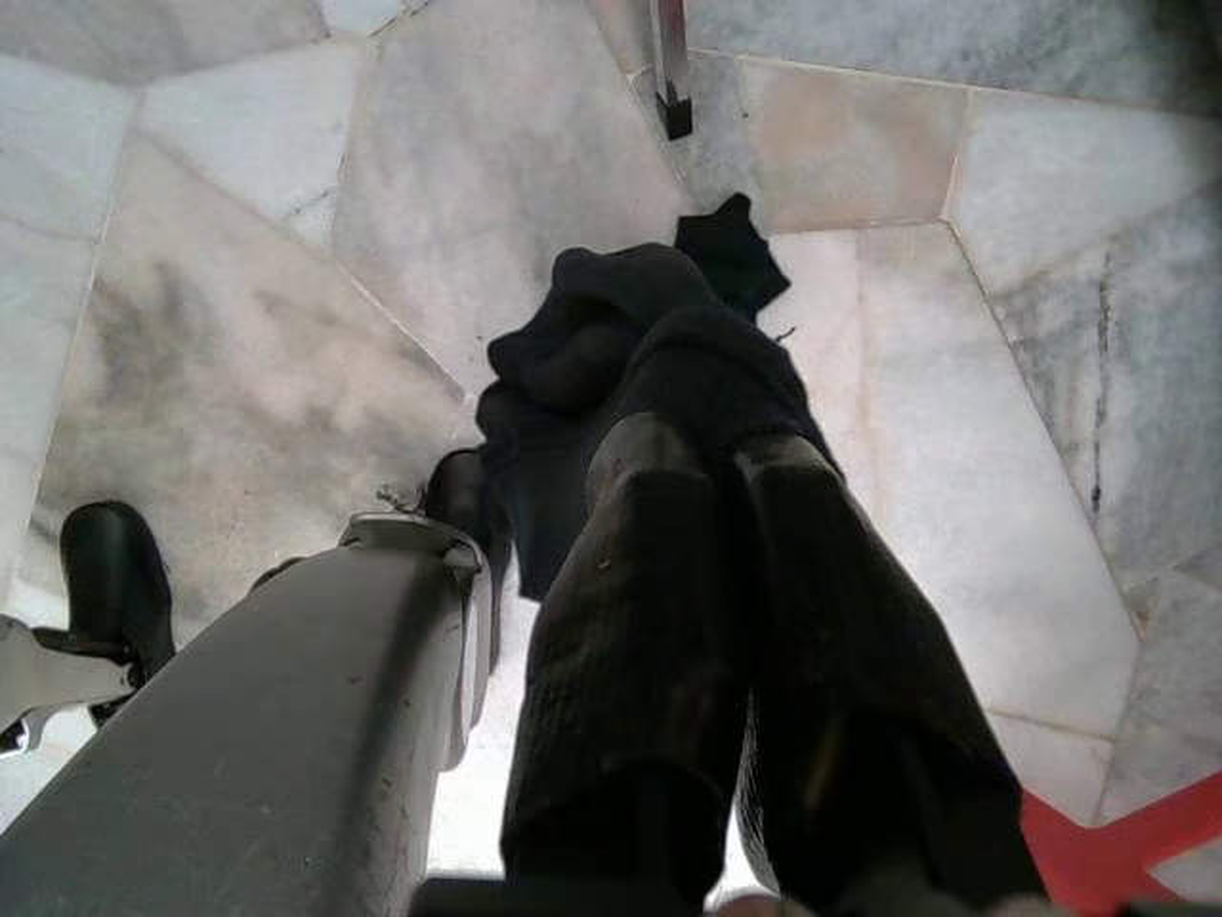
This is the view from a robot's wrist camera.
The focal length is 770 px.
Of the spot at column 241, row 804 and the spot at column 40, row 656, the spot at column 241, row 804 is higher.
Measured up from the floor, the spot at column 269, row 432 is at 0.000 m.
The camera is 0.659 m above the floor.
